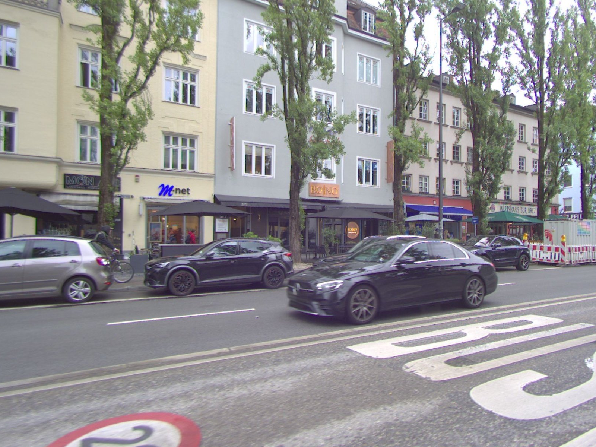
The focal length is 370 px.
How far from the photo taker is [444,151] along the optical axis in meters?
31.2

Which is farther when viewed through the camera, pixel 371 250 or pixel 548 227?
pixel 548 227

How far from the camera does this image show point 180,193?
2118cm

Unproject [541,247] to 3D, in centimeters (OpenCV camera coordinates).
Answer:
(1423, 137, 2091)

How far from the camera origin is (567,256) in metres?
19.4

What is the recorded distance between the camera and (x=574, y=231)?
20290 mm

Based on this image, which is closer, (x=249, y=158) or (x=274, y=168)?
(x=274, y=168)

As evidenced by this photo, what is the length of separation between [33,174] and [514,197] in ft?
125

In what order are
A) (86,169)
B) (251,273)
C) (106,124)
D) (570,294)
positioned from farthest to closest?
(86,169) → (106,124) → (251,273) → (570,294)

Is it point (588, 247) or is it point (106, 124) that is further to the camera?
point (588, 247)

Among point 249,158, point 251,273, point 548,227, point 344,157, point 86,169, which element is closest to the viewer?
point 251,273

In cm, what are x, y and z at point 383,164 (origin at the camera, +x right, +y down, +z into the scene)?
(660, -437, 2805)

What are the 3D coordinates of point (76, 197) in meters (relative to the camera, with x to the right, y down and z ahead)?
(-10.84, -1.22, 18.42)

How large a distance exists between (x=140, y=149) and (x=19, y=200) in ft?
27.5

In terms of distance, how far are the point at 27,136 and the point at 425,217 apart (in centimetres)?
2278

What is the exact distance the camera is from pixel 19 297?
9331 millimetres

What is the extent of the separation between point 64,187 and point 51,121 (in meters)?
3.05

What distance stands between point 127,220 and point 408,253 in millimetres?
16531

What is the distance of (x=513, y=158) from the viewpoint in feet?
117

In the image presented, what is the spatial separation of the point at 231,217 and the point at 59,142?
11.4 m

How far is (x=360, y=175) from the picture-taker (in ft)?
104

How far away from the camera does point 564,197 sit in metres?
47.1

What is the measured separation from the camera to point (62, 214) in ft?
52.1
